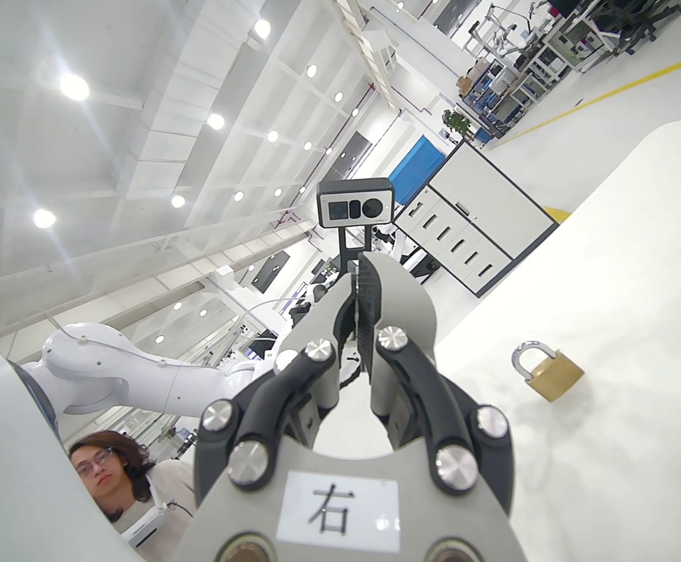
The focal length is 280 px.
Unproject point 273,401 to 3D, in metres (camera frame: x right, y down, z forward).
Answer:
(-0.017, 0.031, 0.073)

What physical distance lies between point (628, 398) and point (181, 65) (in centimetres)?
379.8

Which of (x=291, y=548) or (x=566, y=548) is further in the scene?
(x=566, y=548)

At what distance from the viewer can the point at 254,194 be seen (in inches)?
216.62

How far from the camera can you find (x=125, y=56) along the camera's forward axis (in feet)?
7.480

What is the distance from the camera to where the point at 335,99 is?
5511 millimetres

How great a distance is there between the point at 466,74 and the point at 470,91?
29.6 cm

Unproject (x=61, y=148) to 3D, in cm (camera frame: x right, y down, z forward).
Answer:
(-256.5, -121.2, 235.4)

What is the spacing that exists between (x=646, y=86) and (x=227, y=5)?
3.803 meters

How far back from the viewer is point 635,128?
5.706 ft

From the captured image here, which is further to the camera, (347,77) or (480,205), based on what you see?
(347,77)

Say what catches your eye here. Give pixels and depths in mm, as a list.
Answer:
- brass padlock (548, 372): 263 mm

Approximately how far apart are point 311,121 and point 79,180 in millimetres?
4005

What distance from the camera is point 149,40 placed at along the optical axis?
7.697 feet

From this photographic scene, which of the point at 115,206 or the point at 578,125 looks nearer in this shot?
the point at 578,125

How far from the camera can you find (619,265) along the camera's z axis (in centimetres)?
29.4

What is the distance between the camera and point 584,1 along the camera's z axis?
285.5 cm

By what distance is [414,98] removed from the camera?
5.675m
